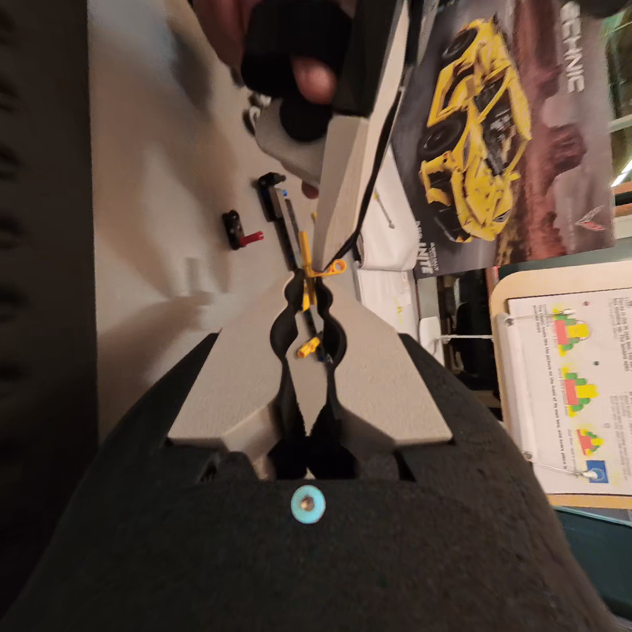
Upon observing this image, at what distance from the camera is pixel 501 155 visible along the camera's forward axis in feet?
1.351

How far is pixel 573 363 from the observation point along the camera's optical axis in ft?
1.372

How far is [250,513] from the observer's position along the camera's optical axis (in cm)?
4.9

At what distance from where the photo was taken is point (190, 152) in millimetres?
158

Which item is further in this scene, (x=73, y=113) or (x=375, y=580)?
(x=73, y=113)

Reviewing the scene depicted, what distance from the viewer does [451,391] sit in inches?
2.99

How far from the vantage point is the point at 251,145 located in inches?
7.91

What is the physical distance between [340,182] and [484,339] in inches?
80.91

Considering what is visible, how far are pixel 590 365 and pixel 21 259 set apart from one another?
592mm

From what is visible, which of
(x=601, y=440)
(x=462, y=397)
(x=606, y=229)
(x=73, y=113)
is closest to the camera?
(x=462, y=397)

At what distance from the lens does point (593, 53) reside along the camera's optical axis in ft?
1.124

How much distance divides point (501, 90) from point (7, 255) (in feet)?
1.822

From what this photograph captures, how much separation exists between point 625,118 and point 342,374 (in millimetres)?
4492

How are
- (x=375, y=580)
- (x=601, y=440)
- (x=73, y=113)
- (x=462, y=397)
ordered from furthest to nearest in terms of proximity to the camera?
(x=601, y=440), (x=73, y=113), (x=462, y=397), (x=375, y=580)

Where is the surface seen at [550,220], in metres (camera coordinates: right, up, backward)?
(0.335, 0.138, -0.406)

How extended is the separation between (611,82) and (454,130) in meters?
4.977

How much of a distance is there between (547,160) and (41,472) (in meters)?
0.569

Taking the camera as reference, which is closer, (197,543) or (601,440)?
(197,543)

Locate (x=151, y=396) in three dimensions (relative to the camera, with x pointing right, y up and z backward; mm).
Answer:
(-43, -21, -74)

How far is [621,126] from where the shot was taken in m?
2.813

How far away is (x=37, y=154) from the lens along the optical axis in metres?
0.090

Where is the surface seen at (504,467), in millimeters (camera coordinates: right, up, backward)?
(39, -31, -60)
